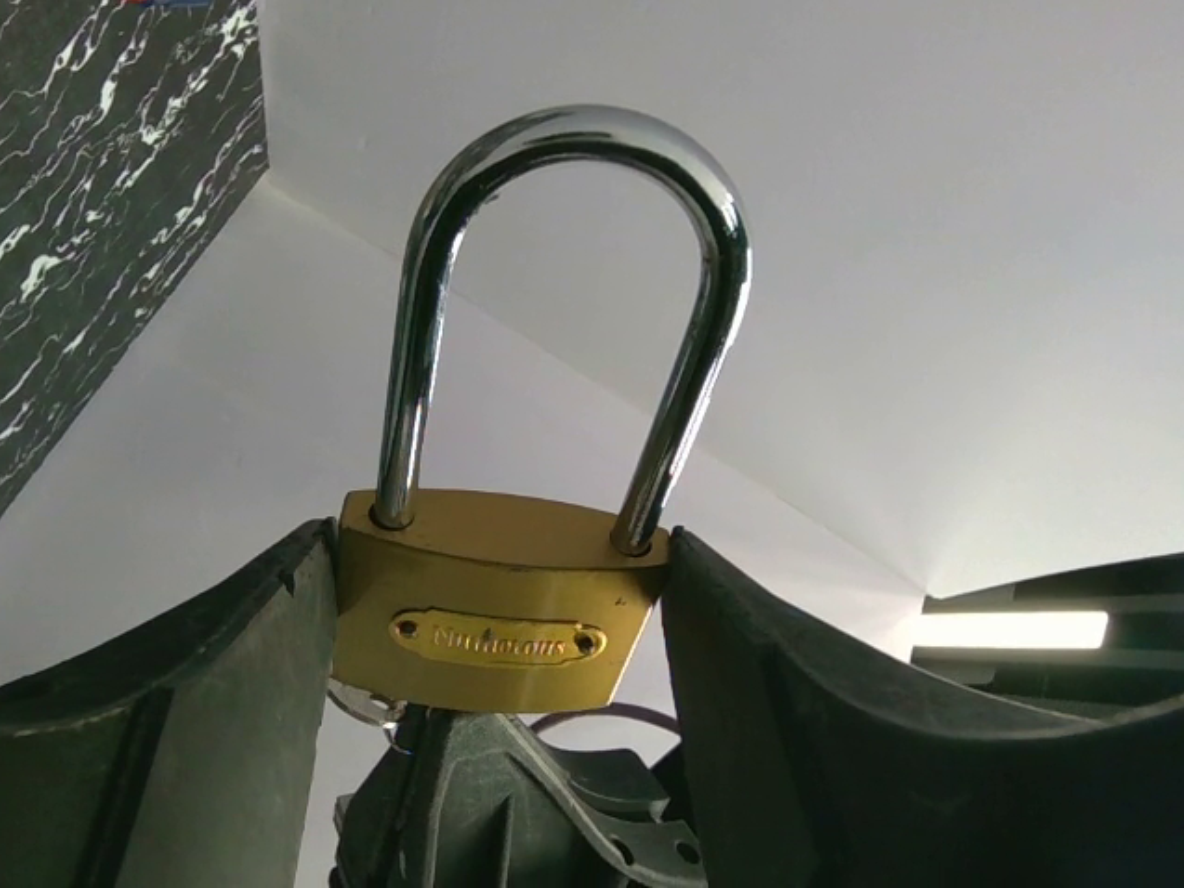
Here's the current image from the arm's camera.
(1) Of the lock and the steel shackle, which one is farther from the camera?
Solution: The lock.
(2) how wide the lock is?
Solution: Approx. 1.9 inches.
